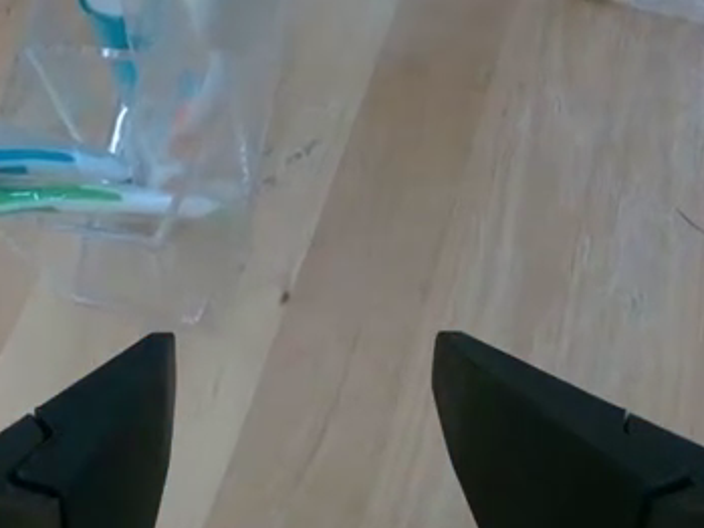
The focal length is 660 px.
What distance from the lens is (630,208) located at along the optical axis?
0.265m

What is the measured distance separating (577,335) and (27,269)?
204mm

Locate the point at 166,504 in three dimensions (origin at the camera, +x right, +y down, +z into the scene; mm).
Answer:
(-61, 80, 212)

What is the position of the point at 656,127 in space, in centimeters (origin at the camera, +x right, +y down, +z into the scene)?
(11.9, -5.4, 27.9)

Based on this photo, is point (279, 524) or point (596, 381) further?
point (596, 381)

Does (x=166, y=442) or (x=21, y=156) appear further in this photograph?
(x=21, y=156)

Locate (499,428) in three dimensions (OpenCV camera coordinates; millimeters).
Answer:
(19, 21, 90)

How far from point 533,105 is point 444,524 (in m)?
0.165

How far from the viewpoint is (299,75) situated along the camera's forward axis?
0.276 m

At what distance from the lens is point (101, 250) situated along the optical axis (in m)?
0.240

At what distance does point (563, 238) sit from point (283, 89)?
125 mm

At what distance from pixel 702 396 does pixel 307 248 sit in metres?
0.142

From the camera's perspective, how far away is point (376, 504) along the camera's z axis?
219 mm

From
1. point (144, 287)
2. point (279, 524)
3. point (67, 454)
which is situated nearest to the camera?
point (67, 454)

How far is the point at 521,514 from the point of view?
0.086m

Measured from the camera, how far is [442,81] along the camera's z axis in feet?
0.917

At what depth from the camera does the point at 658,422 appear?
237 millimetres

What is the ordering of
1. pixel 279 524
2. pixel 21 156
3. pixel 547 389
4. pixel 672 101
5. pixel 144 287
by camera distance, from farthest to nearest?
pixel 672 101, pixel 144 287, pixel 279 524, pixel 21 156, pixel 547 389

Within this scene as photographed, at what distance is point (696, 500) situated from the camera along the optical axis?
6.3 centimetres

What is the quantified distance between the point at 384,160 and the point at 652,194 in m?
0.101

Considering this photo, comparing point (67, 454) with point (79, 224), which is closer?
point (67, 454)

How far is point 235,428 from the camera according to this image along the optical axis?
0.223 metres

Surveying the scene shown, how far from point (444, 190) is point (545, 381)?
0.577ft
